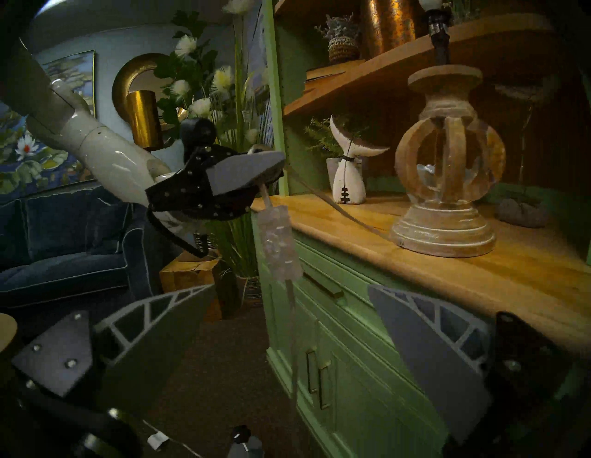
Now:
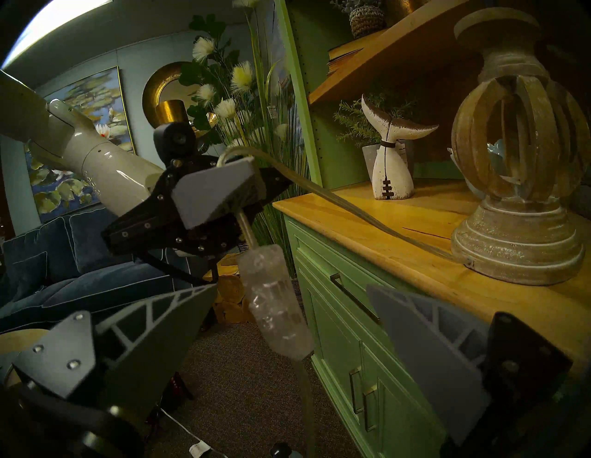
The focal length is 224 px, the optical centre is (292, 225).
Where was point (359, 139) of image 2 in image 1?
[324, 151]
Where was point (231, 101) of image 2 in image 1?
[207, 100]
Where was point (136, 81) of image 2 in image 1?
[109, 67]
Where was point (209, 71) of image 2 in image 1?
[185, 67]
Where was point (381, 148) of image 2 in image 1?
[343, 161]
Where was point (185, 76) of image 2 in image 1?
[159, 68]
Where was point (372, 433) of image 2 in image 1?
[326, 412]
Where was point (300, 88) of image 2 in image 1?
[276, 99]
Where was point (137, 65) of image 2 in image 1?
[112, 52]
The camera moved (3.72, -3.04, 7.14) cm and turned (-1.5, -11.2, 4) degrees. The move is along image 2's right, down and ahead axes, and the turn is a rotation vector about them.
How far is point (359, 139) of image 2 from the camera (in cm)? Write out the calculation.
Match in image 1: (324, 151)
Lens distortion: small
Without the rotation = (324, 151) rotated by (1.5, 11.2, -4) degrees = (365, 137)
Shift in x = 365 - 359 = 6 px, too small to triangulate
Depth: about 74.2 cm
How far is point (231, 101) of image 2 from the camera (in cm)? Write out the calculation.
Match in image 1: (207, 100)
Lens distortion: too large to triangulate
Depth: about 100.3 cm
